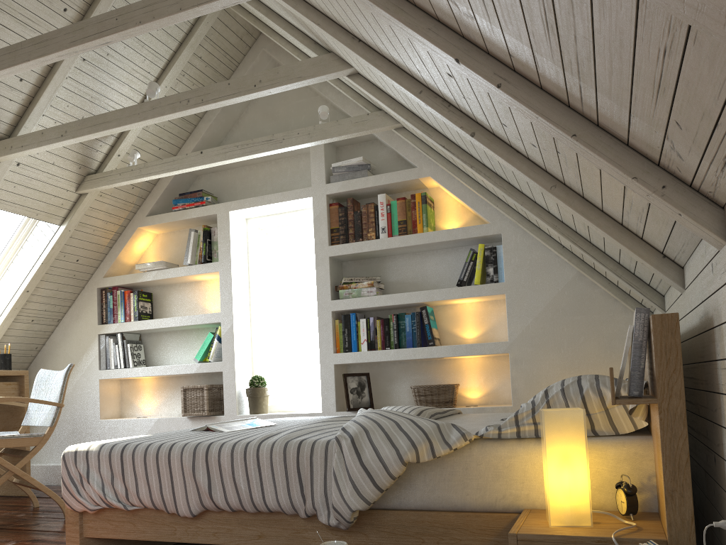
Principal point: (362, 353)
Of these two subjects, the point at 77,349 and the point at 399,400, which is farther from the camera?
the point at 77,349

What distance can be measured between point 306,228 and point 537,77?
10.5 ft

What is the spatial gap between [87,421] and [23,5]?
8.66ft

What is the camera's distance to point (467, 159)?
93.5 inches

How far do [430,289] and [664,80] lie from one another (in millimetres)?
2990

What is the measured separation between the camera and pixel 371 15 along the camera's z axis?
1522 mm

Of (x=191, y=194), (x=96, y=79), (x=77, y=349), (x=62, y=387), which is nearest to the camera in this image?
(x=62, y=387)

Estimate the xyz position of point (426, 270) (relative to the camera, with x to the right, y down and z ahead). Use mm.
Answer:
(383, -504, 3759)

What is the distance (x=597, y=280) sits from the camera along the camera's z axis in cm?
275

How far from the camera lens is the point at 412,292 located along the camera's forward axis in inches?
141

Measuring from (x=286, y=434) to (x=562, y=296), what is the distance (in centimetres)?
198

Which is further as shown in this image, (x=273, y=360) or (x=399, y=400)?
(x=273, y=360)

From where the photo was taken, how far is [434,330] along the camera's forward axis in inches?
143

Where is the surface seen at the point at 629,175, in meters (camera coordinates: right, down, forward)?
(0.45, -0.30, 1.05)

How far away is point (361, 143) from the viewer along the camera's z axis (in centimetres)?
394

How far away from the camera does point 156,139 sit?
401cm

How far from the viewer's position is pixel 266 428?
215cm

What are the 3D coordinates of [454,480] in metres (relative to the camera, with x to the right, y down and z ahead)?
(0.24, 0.33, 1.62)

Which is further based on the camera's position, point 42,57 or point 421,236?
point 421,236

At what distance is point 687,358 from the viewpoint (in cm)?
160

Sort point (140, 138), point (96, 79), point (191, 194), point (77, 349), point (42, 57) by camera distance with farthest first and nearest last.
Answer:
point (77, 349) → point (191, 194) → point (140, 138) → point (96, 79) → point (42, 57)

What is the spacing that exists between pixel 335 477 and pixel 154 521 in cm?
73

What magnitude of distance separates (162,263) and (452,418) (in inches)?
98.2
